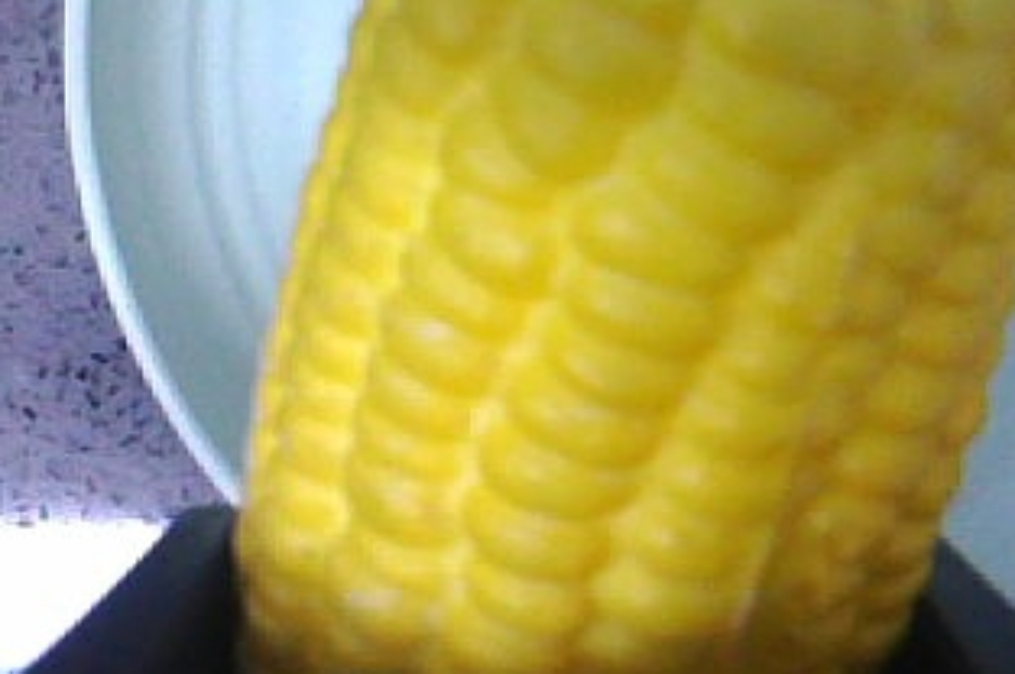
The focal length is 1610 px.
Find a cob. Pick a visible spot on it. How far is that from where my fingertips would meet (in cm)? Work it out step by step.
Where the fingertips would meet: pixel (561, 634), depth ≈ 12.0 cm
Cob: pixel (663, 244), depth ≈ 8.2 cm
Ahead = object depth − fingertip depth = 8.2 − 12.0 = -3.8 cm
Right of the fingertips ≈ 0.5 cm
Down from the fingertips ≈ -2.9 cm
Total distance = √(ahead² + right² + down²) = √((-3.8)² + 0.5² + (-2.9)²) = 4.8 cm
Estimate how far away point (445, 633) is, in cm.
9.1
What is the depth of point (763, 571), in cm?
9.1
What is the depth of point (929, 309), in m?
0.09
